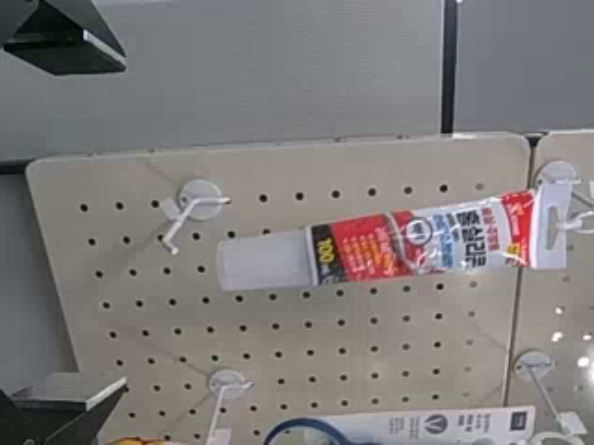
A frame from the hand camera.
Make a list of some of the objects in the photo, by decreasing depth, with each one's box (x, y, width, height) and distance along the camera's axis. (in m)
1. white pegboard hook: [514, 350, 73, 95]; 0.372 m
2. white pegboard hook: [206, 369, 48, 76]; 0.367 m
3. beige pegboard: [28, 134, 501, 309]; 0.350 m
4. white pegboard hook: [161, 180, 69, 76]; 0.312 m
5. blue handled scissors: [265, 417, 114, 28]; 0.282 m
6. silicone sealant tube: [217, 184, 353, 107]; 0.226 m

